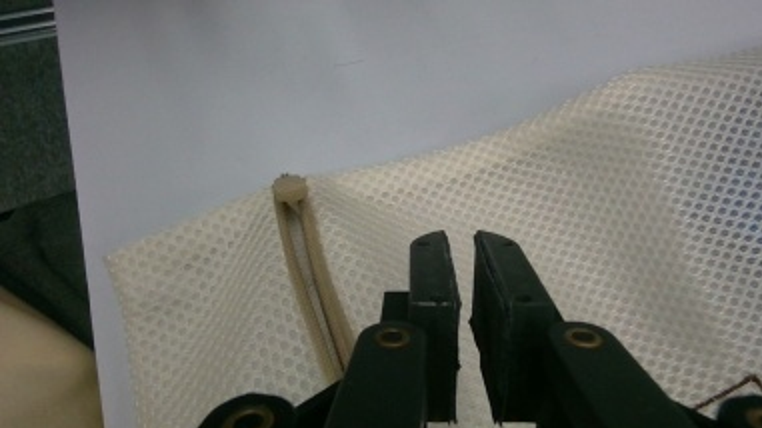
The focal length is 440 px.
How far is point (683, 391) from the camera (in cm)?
14.5
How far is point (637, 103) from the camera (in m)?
0.17
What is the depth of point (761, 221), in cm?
15.4
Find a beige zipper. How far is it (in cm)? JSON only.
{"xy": [329, 325], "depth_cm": 14.3}
